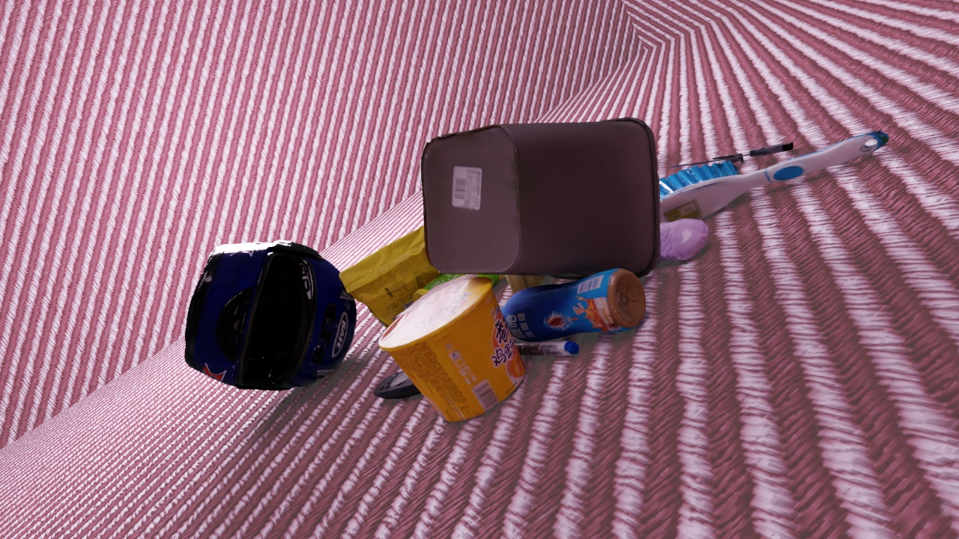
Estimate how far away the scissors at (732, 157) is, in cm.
95.6
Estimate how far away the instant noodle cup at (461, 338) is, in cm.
74.3
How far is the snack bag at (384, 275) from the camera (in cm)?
112.5
